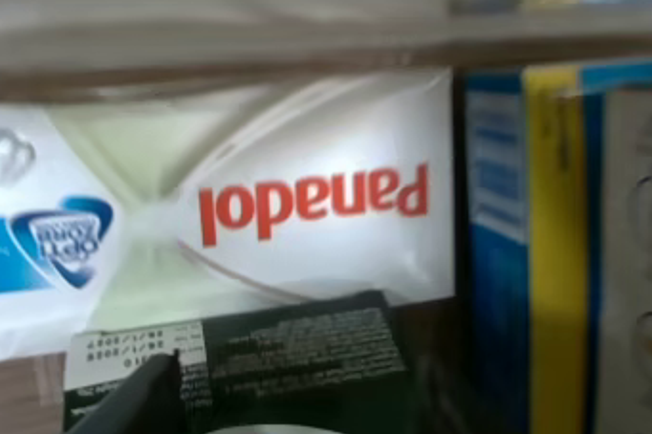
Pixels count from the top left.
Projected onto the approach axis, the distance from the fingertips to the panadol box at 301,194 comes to 3.9 cm.
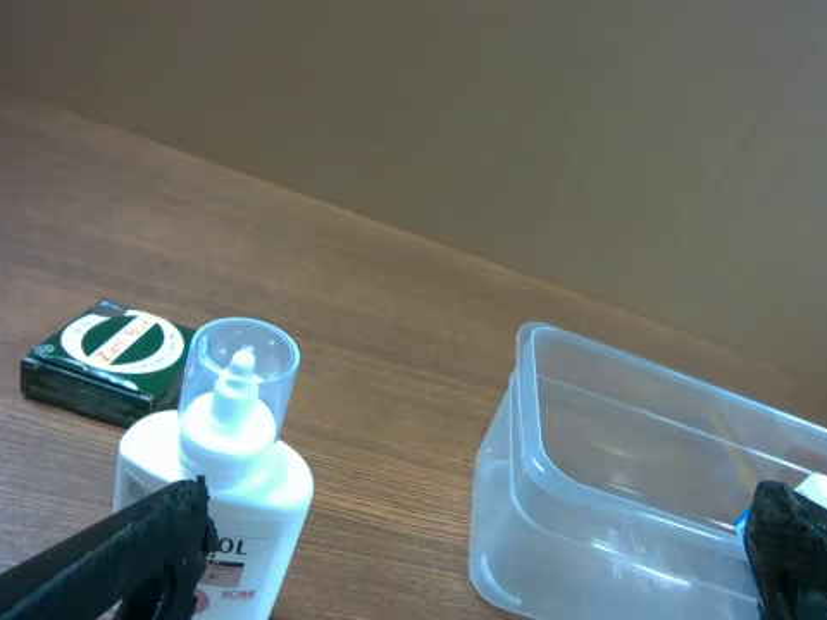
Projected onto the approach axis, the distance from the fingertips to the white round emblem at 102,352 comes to 17.2 cm.
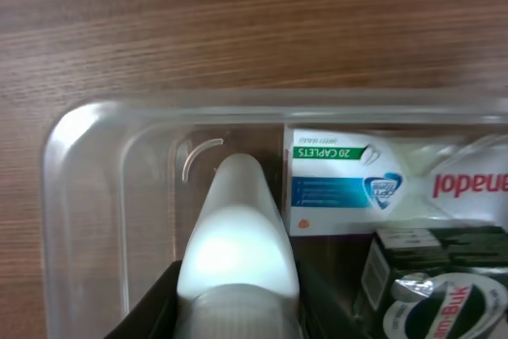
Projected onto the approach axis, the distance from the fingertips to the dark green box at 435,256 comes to 3.5 cm.
